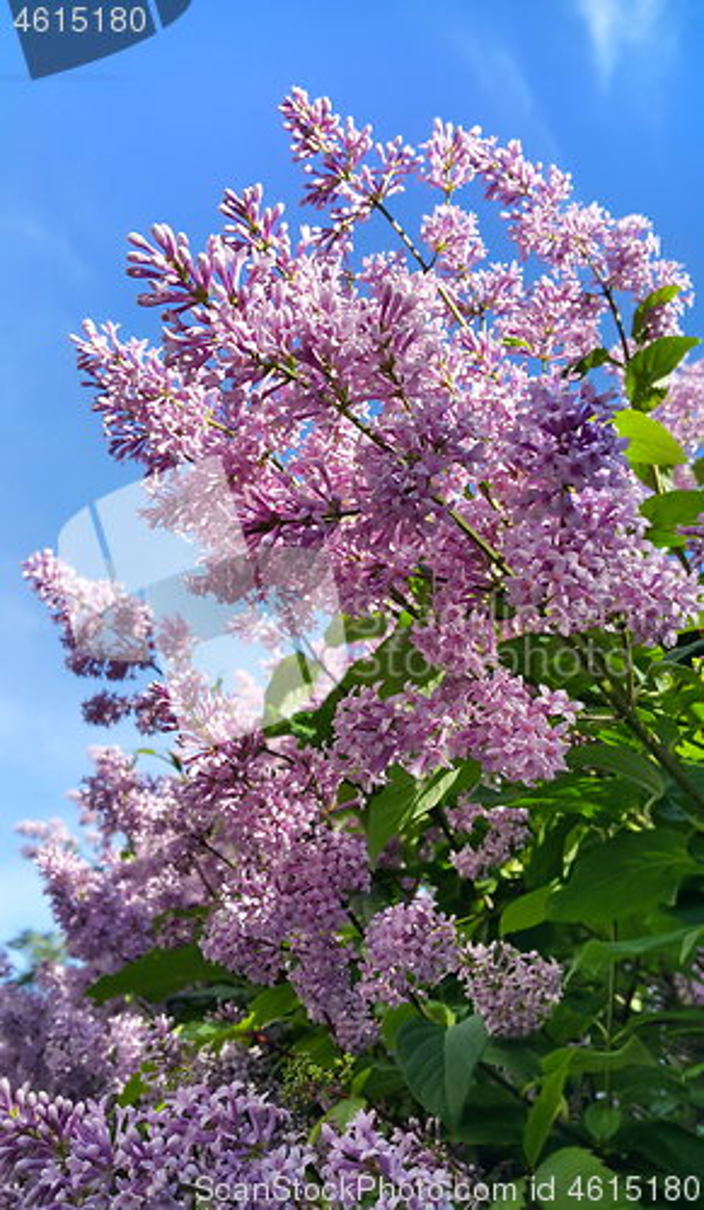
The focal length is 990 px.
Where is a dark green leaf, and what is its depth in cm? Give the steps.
Pixel: (622, 877)
Endpoints: (545, 913), (685, 850)
Size in the image = √((685 - 545)² + (913 - 850)²) = 154 px
Physical size ≈ 7.3 cm
Depth = focal length × physical size / size in the image = 990 × 7.3 / 154 = 46.9 cm
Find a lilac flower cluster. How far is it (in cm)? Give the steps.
Pixel: (453, 729)
Endpoints: (337, 734), (572, 722)
Size in the image = √((572 - 337)² + (734 - 722)²) = 235 px
Physical size ≈ 10.6 cm
Depth = focal length × physical size / size in the image = 990 × 10.6 / 235 = 44.7 cm
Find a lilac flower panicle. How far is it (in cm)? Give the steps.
Pixel: (509, 986)
Endpoints: (460, 954), (547, 1012)
Size in the image = √((547 - 460)² + (1012 - 954)²) = 105 px
Physical size ≈ 5.9 cm
Depth = focal length × physical size / size in the image = 990 × 5.9 / 105 = 55.6 cm
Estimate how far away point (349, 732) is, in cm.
46.1
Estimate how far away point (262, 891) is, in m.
0.562
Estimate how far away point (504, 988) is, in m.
0.550
